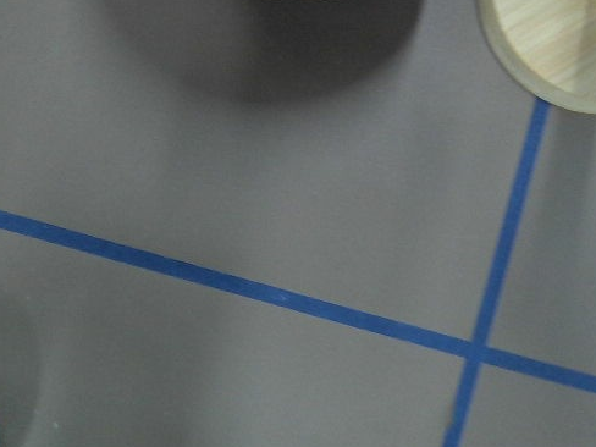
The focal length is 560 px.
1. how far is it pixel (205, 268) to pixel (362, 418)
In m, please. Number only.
0.124
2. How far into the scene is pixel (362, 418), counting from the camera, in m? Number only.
0.329
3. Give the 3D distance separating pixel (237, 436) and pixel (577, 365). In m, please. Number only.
0.204
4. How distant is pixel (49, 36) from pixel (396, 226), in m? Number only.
0.232
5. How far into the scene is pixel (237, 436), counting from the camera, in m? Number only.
0.322
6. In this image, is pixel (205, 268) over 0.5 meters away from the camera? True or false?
false
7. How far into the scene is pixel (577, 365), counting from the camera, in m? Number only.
0.343
